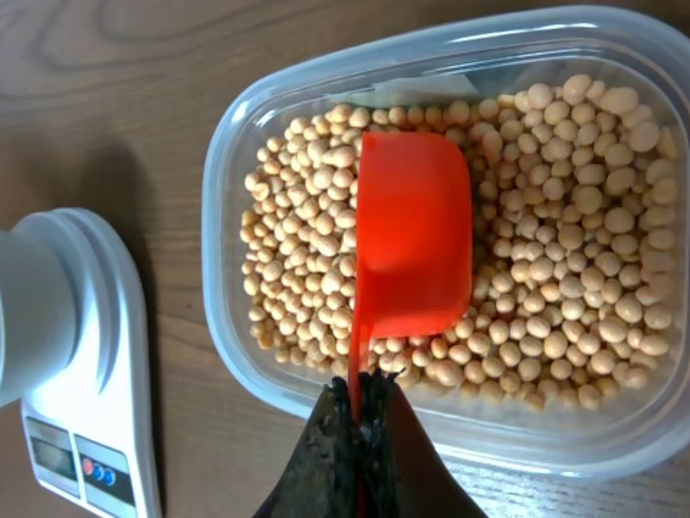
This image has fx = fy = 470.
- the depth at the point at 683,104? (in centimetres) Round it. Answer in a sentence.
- The estimated depth of the point at 683,104 from the camera is 11 centimetres.
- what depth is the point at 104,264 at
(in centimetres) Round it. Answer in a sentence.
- The depth at the point at 104,264 is 30 centimetres.
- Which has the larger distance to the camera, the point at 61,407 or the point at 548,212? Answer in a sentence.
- In this photo, of the point at 61,407 and the point at 548,212, the more distant one is the point at 61,407.
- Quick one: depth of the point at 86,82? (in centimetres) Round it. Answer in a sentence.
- The photo places the point at 86,82 at a depth of 35 centimetres.
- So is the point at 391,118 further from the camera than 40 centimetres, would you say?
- No.
